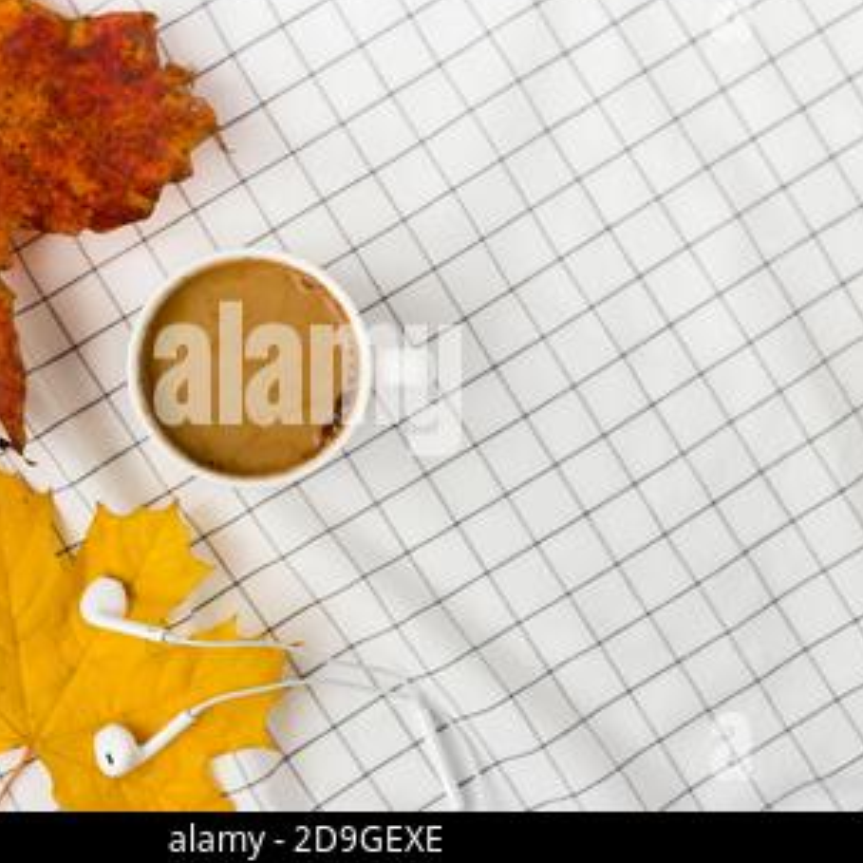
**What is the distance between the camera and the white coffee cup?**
~69.9 centimetres

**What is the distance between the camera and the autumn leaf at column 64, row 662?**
~72.3 centimetres

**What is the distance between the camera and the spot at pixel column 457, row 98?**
~72.4 centimetres

